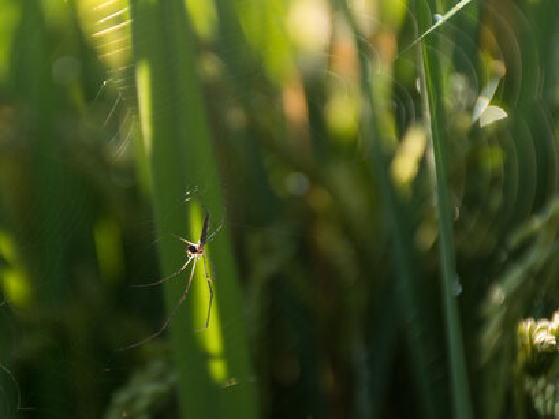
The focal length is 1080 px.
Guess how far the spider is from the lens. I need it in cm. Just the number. 25.9
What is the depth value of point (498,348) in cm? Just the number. 26.7
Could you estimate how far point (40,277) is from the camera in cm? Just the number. 29.4
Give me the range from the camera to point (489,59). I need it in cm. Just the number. 33.3
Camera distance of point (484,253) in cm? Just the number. 30.3
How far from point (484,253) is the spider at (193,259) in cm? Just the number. 9.3
